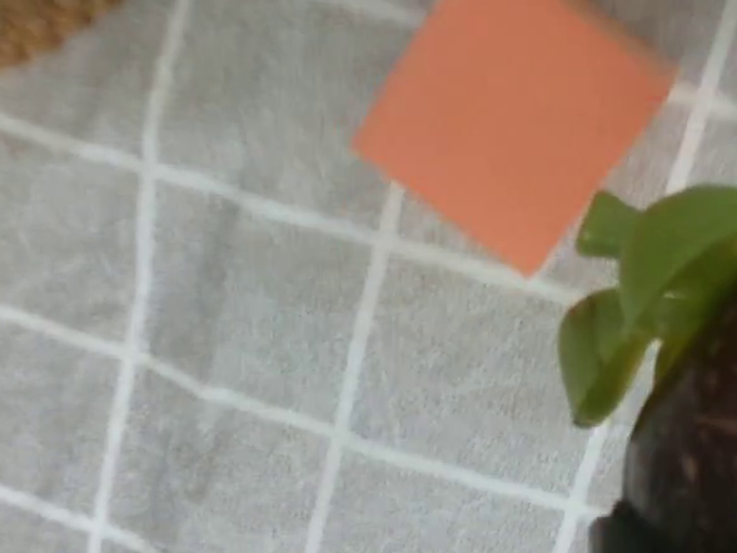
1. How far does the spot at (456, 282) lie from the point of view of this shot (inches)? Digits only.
8.8
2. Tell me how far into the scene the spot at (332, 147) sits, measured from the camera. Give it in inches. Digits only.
8.9
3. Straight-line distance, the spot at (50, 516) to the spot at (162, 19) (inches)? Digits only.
4.6
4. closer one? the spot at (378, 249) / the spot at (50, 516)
spot at (378, 249)
